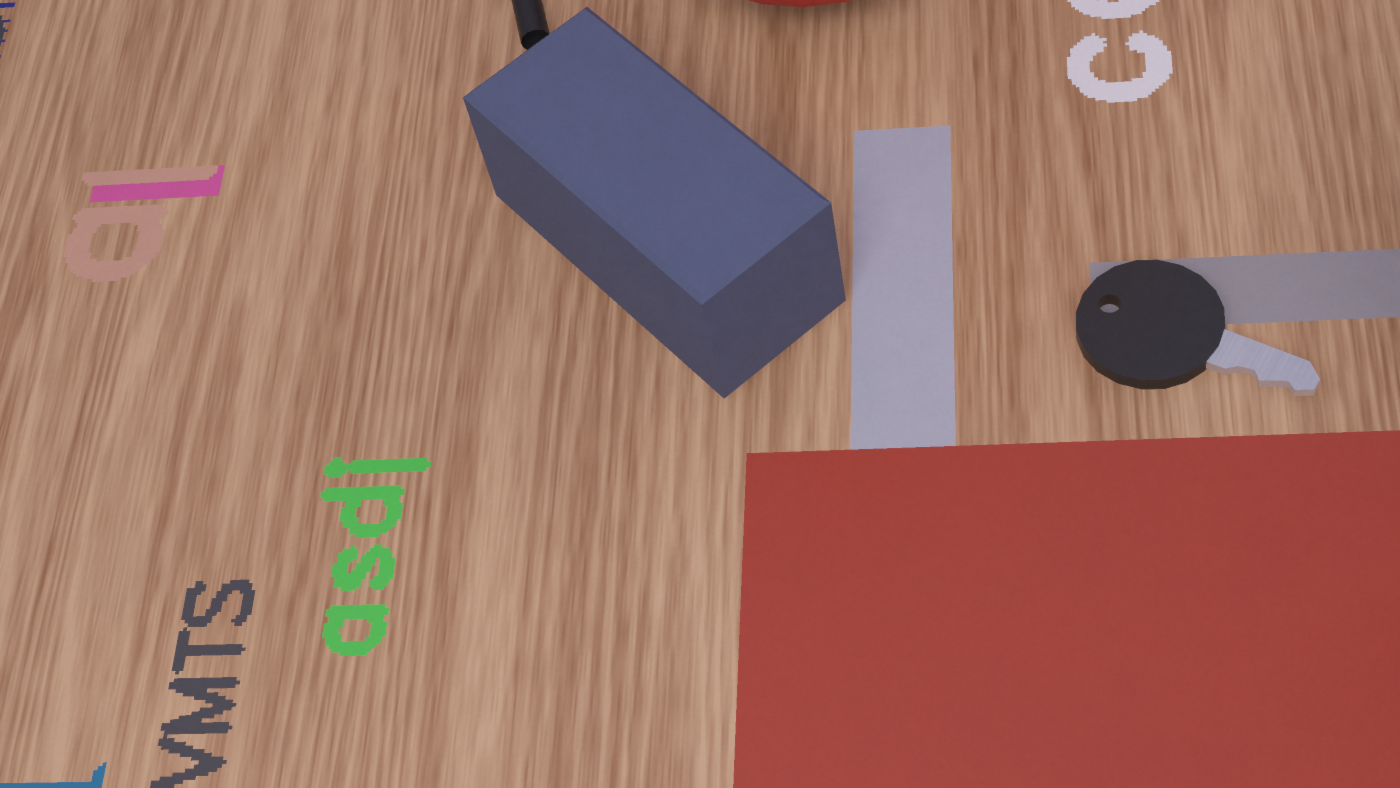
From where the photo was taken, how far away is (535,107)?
430 mm

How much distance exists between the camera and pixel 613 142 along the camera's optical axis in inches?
16.65

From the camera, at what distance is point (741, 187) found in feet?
1.35

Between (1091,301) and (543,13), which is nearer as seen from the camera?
(1091,301)

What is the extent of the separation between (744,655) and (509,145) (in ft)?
0.34

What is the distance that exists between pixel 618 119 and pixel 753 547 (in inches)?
3.22

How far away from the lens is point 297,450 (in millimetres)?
434

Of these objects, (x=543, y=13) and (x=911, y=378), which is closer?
(x=911, y=378)

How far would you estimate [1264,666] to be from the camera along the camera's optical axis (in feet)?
1.26

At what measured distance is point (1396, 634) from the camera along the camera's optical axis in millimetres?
384

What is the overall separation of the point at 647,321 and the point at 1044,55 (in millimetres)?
98

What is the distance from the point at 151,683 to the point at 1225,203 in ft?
0.70

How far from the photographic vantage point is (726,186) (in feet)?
1.36

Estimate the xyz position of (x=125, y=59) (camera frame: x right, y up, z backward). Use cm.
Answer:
(-12.1, 7.0, -49.6)

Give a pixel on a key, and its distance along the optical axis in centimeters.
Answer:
(1173, 332), 41.8 centimeters

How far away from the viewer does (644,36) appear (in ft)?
1.57

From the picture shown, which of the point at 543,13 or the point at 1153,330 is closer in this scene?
the point at 1153,330

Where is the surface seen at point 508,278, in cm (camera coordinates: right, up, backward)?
(-3.7, 2.2, -44.9)
